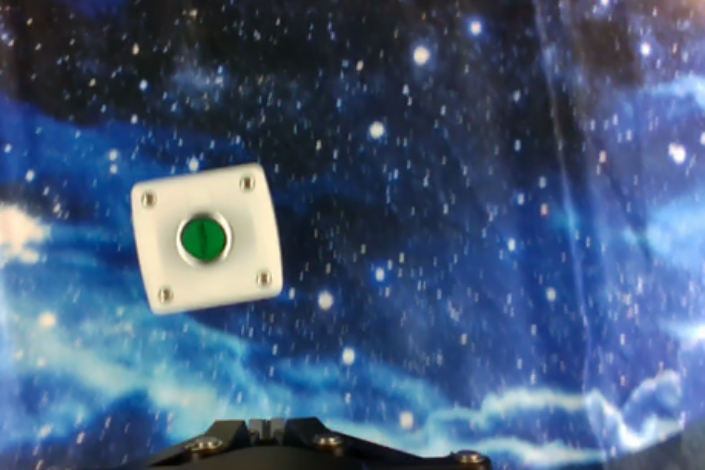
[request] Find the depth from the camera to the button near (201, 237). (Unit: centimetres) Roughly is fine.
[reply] Roughly 36 centimetres.
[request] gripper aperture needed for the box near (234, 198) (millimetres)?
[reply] I'd say 77 millimetres.
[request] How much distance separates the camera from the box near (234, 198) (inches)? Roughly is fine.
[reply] The depth is 15 inches.
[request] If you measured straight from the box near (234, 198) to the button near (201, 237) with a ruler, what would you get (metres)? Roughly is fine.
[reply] They're about 0.03 metres apart.
